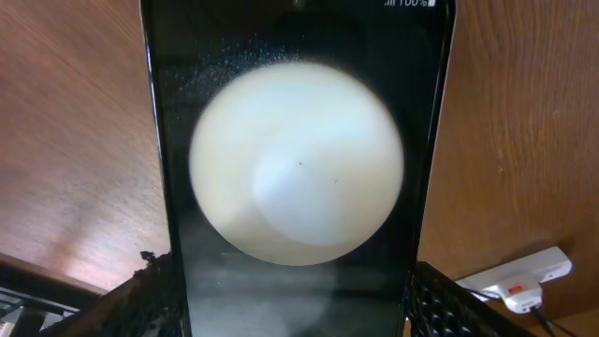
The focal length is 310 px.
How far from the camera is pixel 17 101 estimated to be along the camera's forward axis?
0.203 metres

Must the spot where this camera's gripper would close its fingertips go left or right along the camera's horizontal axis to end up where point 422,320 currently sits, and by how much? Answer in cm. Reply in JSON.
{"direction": "right", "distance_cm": 3.6}

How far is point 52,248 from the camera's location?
0.309 metres

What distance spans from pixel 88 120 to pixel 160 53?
0.624ft

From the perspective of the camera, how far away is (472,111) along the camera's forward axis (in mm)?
258

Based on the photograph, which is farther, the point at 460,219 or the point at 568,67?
the point at 460,219

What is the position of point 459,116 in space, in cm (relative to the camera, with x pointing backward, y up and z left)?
(-26.0, 4.5, -13.7)

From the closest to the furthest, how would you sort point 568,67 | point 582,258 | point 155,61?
point 155,61 → point 568,67 → point 582,258

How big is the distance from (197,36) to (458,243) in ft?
1.410

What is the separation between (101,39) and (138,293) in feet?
0.586

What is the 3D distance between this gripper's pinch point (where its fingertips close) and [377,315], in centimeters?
2.9

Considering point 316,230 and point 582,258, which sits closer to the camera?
point 316,230

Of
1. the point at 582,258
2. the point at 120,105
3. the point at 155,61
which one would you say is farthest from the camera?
the point at 582,258

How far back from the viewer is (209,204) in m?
0.081

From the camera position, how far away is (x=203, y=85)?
0.239ft

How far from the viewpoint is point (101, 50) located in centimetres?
18.8

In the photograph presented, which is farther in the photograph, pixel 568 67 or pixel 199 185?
pixel 568 67

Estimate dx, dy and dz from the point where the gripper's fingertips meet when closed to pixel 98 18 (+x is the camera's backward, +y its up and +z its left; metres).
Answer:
(-0.081, 0.122, 0.117)

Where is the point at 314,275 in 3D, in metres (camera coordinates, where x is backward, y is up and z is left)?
(-0.089, -0.031, -0.004)

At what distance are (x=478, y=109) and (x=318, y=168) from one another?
240 millimetres

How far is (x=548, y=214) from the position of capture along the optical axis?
38.6 centimetres

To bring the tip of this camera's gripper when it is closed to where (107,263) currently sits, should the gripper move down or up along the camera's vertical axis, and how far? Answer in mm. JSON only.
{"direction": "down", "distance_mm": 72}

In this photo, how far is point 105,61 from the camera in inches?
7.58

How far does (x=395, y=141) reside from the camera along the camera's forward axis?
7.6 centimetres

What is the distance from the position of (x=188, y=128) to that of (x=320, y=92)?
0.111ft

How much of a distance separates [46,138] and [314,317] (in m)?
0.243

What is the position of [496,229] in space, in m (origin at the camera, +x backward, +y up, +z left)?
(-0.394, -0.079, -0.257)
